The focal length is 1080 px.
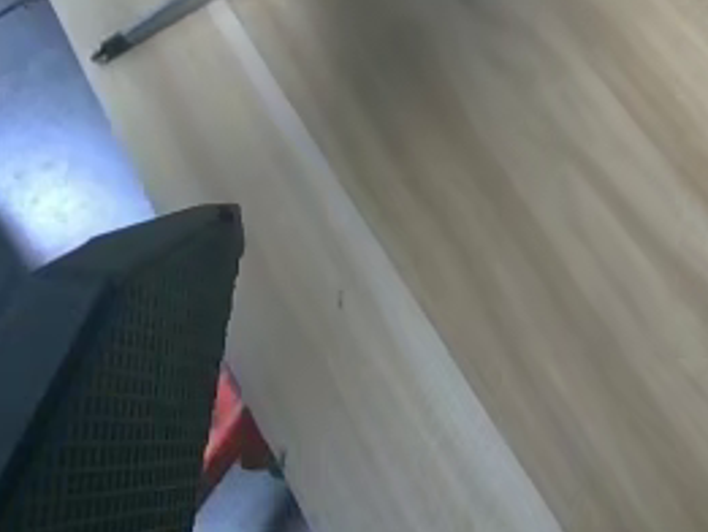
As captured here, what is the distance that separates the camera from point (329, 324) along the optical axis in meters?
0.323

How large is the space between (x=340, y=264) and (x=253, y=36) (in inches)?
3.84

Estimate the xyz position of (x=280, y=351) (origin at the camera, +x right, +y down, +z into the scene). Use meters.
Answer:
(-0.021, 0.024, 0.326)

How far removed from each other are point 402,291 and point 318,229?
0.036 meters

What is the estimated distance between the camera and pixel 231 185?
0.353 meters

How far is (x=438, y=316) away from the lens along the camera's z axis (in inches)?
12.33

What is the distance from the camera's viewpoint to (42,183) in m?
1.286

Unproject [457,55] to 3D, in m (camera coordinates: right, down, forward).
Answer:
(0.033, -0.069, 0.345)

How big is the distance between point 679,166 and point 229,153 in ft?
0.481

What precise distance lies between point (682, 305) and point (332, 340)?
0.333ft

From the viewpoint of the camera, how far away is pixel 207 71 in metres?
0.377

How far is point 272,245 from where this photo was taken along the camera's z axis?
0.340 meters

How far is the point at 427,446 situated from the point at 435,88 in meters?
0.115

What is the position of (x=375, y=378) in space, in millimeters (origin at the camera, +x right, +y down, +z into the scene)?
(7, 31, 312)

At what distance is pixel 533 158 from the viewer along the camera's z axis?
0.322 m

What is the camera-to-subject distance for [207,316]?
3.89 inches

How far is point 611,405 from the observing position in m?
0.286

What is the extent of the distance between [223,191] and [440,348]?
93 mm
